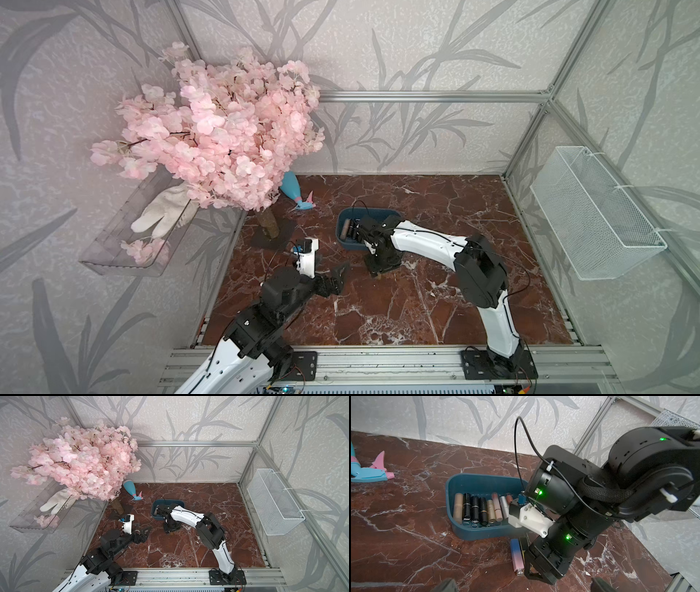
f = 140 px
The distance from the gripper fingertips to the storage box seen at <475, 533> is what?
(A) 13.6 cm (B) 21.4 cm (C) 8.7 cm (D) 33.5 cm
B
